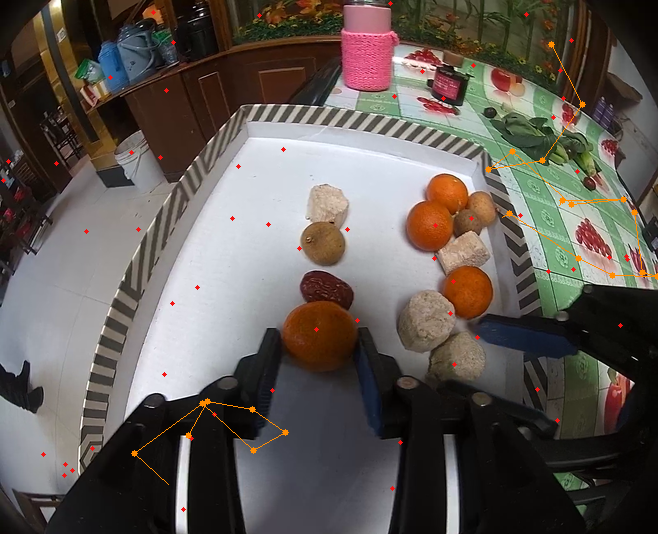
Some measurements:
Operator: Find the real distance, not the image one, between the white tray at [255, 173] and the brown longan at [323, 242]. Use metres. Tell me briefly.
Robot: Around 0.099 meters, point to point.
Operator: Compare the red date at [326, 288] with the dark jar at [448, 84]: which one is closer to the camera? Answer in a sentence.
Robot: The red date is nearer.
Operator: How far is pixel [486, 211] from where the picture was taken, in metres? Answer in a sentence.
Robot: I'd estimate 0.148 meters.
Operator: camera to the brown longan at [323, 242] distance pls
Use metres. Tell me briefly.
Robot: Depth: 0.132 meters.
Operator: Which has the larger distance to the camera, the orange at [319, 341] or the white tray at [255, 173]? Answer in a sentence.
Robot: The white tray, it's more distant.
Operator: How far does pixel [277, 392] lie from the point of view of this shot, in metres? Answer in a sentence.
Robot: Its depth is about 0.114 meters.
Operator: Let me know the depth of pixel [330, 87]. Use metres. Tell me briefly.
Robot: Roughly 0.314 meters from the viewpoint.
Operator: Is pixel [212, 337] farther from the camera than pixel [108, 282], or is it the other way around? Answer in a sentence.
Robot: The more distant is pixel [108, 282].
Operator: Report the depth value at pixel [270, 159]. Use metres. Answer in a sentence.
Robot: It's roughly 0.197 meters from the lens.
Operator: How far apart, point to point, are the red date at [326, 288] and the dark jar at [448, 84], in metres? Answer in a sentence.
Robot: My estimate is 0.381 meters.
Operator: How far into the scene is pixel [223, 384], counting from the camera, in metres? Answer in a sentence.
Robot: Its depth is about 0.076 meters.
